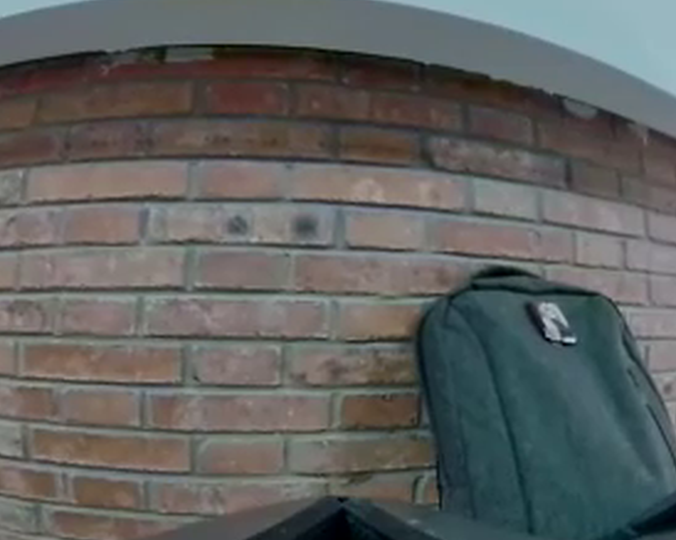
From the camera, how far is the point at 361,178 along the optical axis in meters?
0.484

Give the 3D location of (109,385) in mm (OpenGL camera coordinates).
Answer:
(-289, -140, -407)

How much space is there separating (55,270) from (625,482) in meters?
0.658

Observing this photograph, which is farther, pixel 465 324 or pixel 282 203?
pixel 282 203

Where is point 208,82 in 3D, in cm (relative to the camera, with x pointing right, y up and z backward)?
(-17.1, 25.6, -46.8)

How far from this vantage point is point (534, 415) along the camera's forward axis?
285 millimetres

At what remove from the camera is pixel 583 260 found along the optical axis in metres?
0.525

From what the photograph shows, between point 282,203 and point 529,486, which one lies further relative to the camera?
point 282,203

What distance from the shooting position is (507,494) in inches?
9.44

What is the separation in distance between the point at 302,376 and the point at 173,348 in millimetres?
164

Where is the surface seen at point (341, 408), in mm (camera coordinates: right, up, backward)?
(5, -175, -446)

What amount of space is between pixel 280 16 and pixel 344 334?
38.5 centimetres

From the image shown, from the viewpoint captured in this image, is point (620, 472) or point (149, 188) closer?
point (620, 472)

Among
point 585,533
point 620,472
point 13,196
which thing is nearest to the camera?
point 585,533

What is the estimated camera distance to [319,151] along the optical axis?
48.0 centimetres

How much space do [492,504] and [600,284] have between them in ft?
1.466

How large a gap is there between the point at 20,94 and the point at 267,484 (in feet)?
2.161

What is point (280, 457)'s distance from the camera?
42.8 cm

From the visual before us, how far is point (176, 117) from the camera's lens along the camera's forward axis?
45.7cm

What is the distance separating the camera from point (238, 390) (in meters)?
0.432

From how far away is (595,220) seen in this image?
53.7cm

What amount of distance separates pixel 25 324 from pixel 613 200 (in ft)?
2.966

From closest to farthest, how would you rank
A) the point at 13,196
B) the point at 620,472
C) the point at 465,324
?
the point at 620,472 < the point at 465,324 < the point at 13,196
